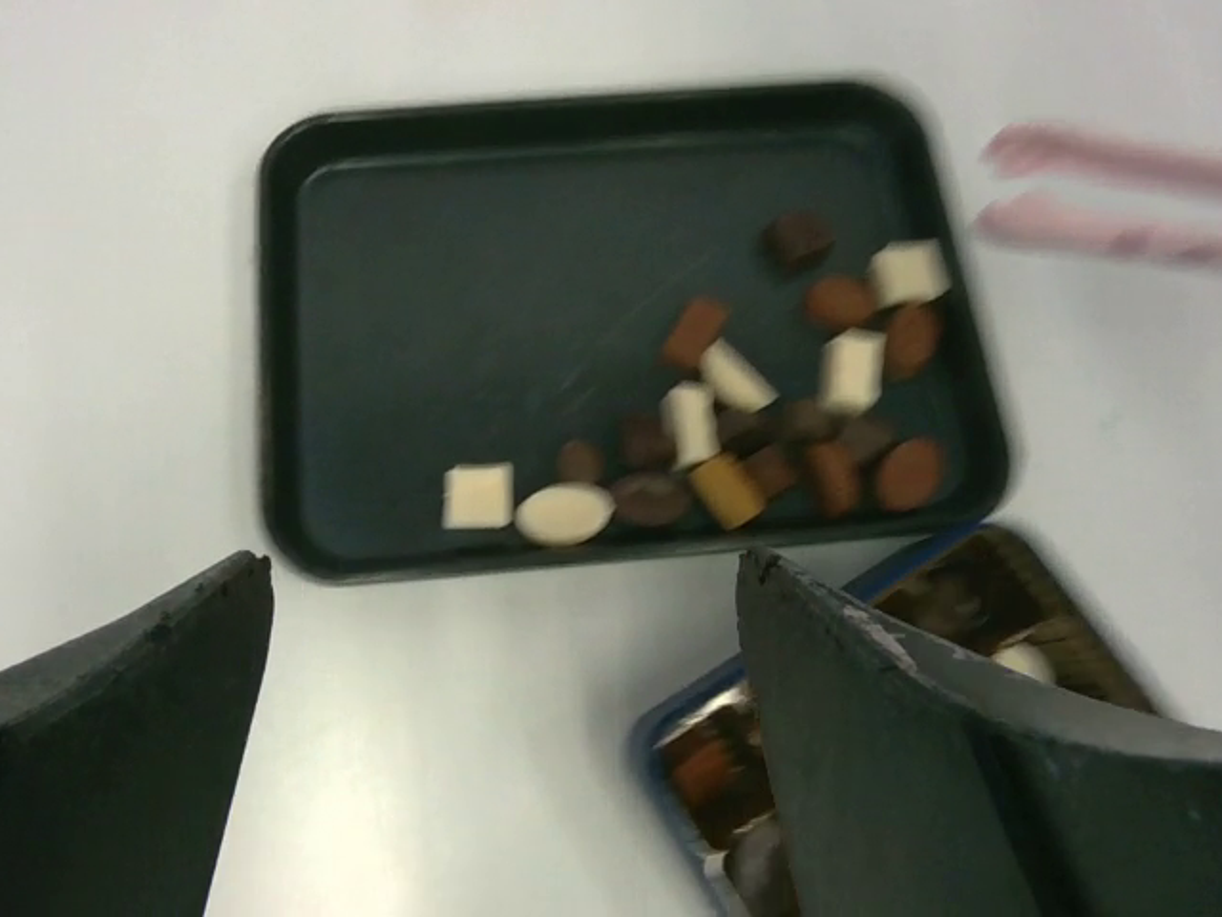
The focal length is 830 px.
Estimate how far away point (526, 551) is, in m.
0.372
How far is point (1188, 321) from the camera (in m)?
0.413
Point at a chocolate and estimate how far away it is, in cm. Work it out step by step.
Location: (699, 325)
Edges: (675, 366), (715, 300)
Apparent span = √((715 − 675)² + (366 − 300)²) = 77 px
Physical span ≈ 3.9 cm
Depth = focal length × physical span ÷ apparent span = 830 × 3.9 ÷ 77 = 42.0 cm
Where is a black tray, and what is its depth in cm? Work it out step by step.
Location: (497, 239)
Edges: (263, 353), (969, 299)
Apparent span = √((969 − 263)² + (353 − 299)²) = 708 px
Physical span ≈ 33.8 cm
Depth = focal length × physical span ÷ apparent span = 830 × 33.8 ÷ 708 = 39.6 cm
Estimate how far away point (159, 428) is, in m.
0.395
